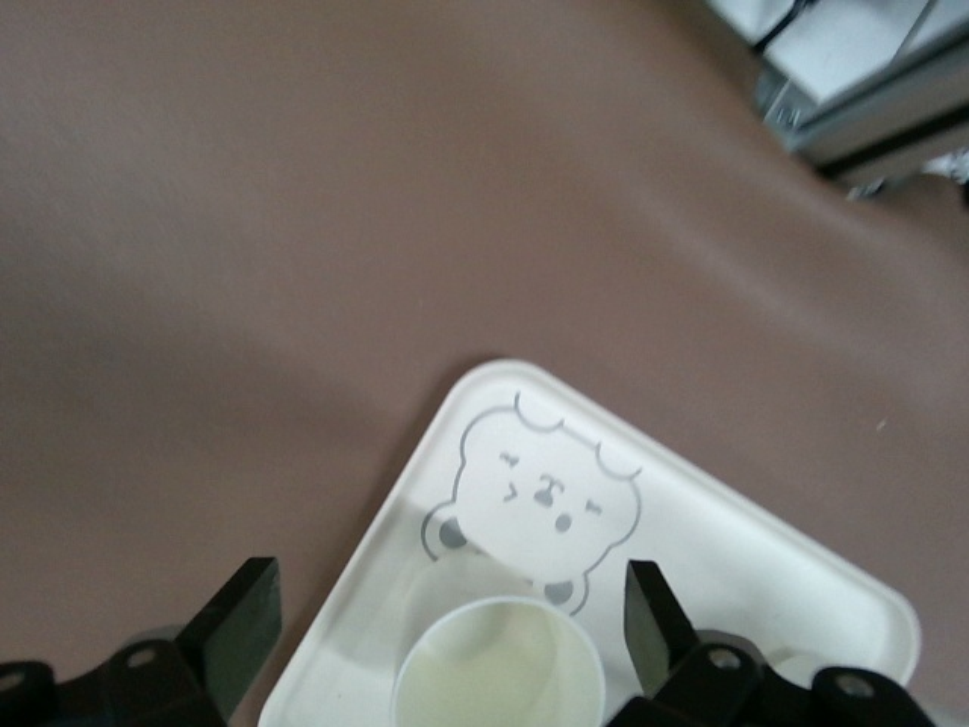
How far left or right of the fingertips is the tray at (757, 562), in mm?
Right by 154 mm.
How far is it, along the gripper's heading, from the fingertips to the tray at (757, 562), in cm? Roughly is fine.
14 cm.
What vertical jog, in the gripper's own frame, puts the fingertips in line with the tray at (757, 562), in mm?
Down by 54 mm.
